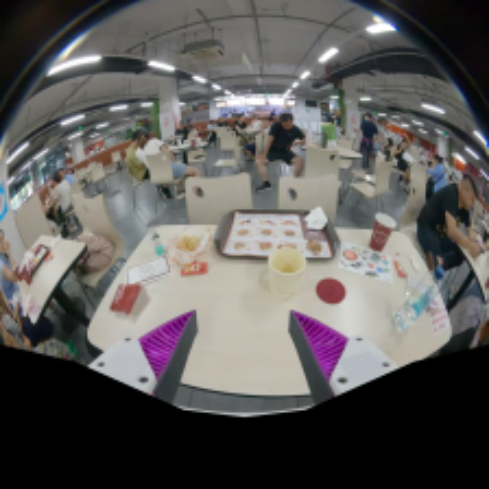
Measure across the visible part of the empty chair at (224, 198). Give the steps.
Physical size ≈ 34.9 cm
Edges: (185, 202), (251, 196)
Size in the image = √((251 − 185)² + (202 − 196)²) = 66 px
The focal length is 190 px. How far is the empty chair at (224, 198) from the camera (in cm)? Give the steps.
Depth = focal length × physical size ÷ size in the image = 190 × 34.9 ÷ 66 = 100.5 cm
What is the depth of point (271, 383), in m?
0.310
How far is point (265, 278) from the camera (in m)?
0.542
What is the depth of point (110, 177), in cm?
494.5
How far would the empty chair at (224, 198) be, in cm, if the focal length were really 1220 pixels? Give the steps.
Depth = focal length × physical size ÷ size in the image = 1220 × 34.9 ÷ 66 = 645.1 cm
